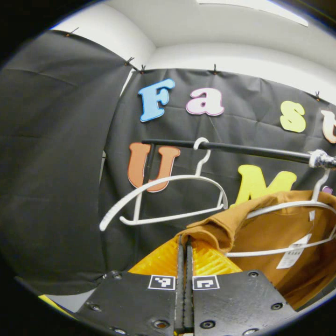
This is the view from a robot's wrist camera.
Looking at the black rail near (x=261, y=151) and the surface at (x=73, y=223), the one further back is the surface at (x=73, y=223).
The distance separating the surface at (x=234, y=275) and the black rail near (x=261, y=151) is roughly 191 mm.
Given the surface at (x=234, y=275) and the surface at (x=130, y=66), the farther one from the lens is the surface at (x=130, y=66).
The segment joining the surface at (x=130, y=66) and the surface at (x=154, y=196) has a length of 1030 mm.
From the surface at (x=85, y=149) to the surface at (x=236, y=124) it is 812 mm.
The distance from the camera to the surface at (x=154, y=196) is 776 mm.
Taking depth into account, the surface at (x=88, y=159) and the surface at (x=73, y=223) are 414 mm apart.
